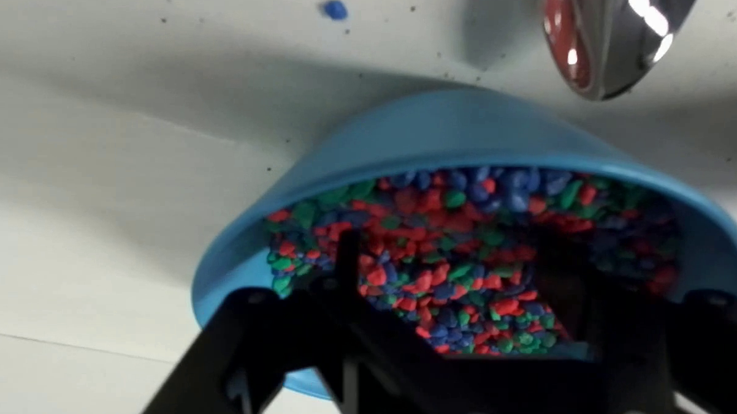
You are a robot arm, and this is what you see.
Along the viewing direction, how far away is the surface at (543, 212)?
Estimated at 0.141 m.

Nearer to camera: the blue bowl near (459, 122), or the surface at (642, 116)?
The nearer one is the blue bowl near (459, 122).

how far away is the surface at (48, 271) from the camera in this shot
The depth is 0.257 m.

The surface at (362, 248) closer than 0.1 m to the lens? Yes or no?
No.

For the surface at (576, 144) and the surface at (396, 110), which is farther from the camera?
That would be the surface at (396, 110).

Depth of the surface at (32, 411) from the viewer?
The camera is 0.482 m from the surface at (32, 411).

